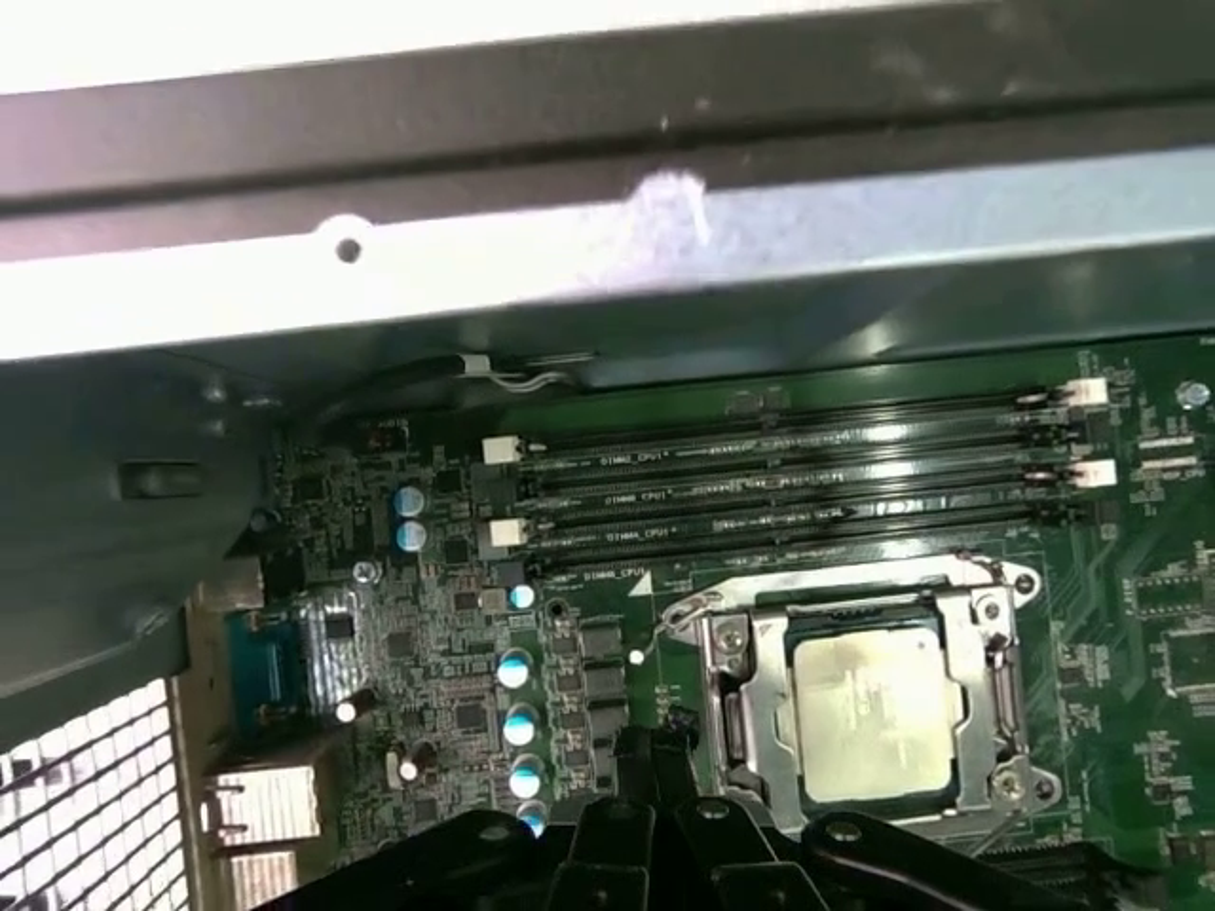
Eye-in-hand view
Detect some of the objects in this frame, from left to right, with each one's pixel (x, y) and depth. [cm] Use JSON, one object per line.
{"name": "cylindrical capacitor", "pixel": [355, 705], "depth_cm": 19.3}
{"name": "cylindrical capacitor", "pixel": [409, 501], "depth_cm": 19.6}
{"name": "cylindrical capacitor", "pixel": [411, 536], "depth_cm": 19.6}
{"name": "cylindrical capacitor", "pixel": [422, 756], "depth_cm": 19.7}
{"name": "green motherboard", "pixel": [504, 581], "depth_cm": 18.6}
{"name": "cylindrical capacitor", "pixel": [515, 665], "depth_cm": 19.5}
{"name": "cylindrical capacitor", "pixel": [521, 725], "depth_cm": 19.5}
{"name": "cylindrical capacitor", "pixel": [521, 598], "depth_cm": 19.6}
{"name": "cylindrical capacitor", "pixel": [526, 773], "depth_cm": 19.5}
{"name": "cylindrical capacitor", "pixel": [534, 813], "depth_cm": 20.2}
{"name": "metal CPU socket bracket", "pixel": [741, 627], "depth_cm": 19.9}

